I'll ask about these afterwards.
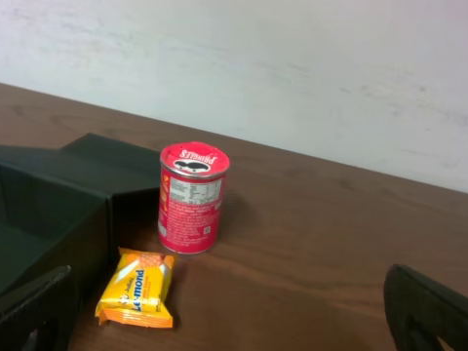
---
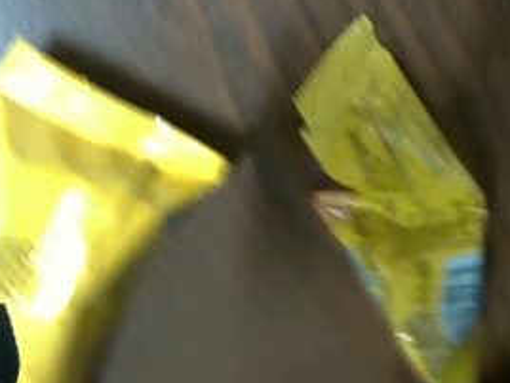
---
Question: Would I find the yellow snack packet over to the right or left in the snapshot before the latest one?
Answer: left

